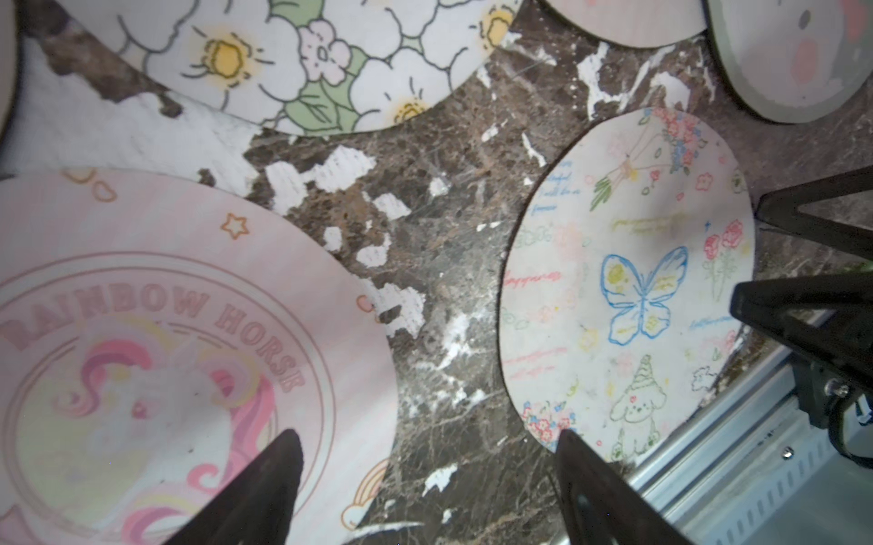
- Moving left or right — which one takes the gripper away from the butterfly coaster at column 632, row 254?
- Left.
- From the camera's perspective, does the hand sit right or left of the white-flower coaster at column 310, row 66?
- Right.
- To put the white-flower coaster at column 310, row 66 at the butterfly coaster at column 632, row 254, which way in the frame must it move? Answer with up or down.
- Down.
